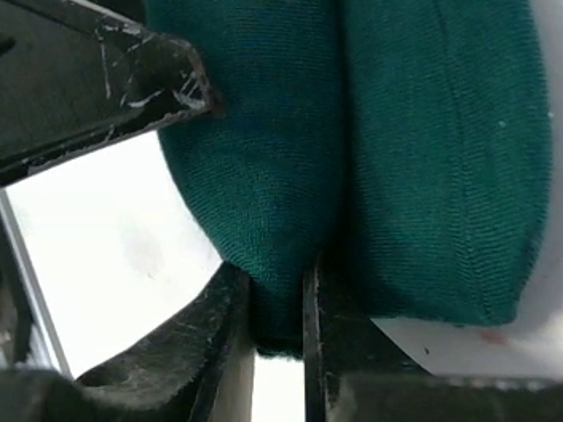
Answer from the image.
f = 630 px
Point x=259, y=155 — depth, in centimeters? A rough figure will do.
The camera is 13 cm from point x=259, y=155.
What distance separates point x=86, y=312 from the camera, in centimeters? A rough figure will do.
34 cm or so.
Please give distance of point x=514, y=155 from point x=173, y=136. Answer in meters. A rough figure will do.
My estimate is 0.07 m.
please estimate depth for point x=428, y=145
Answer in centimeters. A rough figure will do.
Roughly 12 cm.
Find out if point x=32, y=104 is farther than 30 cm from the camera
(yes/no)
No
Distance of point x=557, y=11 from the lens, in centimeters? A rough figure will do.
I'd estimate 10 cm.
